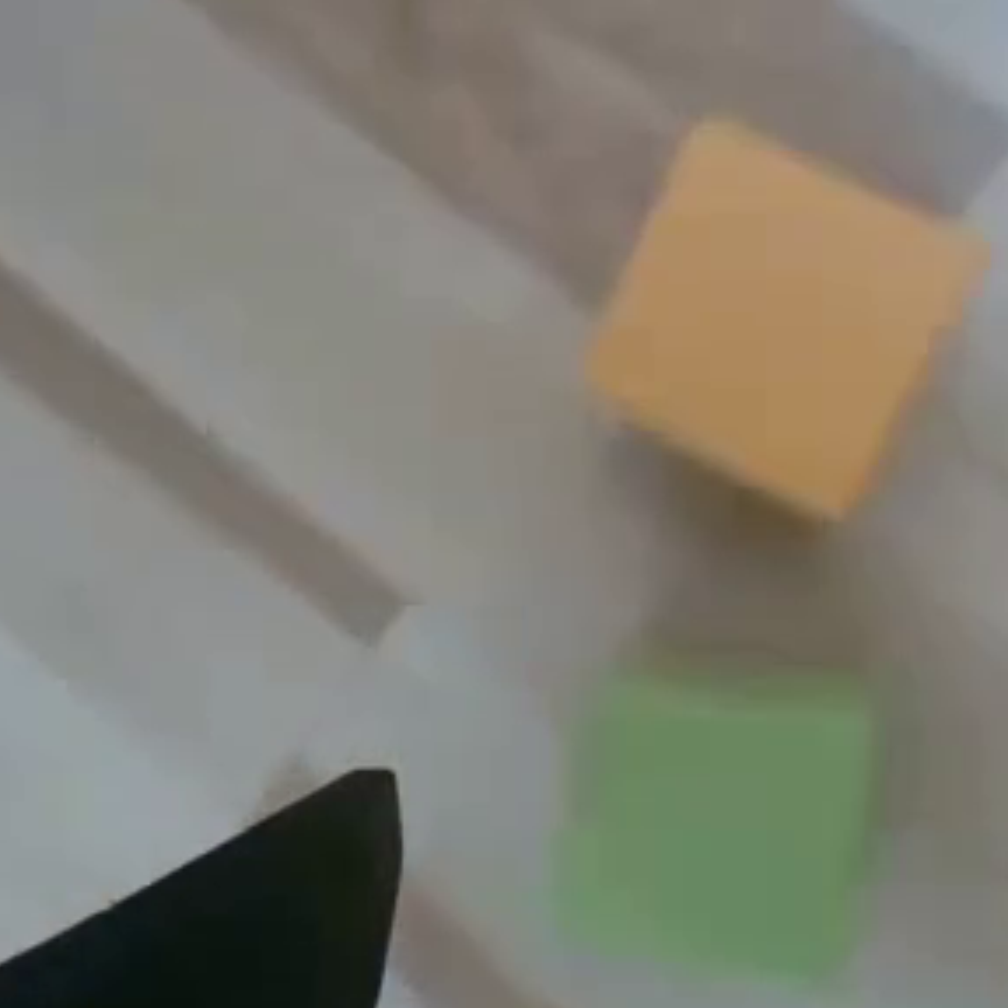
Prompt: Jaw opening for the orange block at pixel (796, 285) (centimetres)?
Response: 2.8

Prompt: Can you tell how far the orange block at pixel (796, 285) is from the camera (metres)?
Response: 0.101

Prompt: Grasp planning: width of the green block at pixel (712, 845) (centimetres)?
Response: 2.8

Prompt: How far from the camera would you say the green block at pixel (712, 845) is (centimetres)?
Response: 10.9

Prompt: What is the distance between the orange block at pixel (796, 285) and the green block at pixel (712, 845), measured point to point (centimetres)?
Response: 5.3

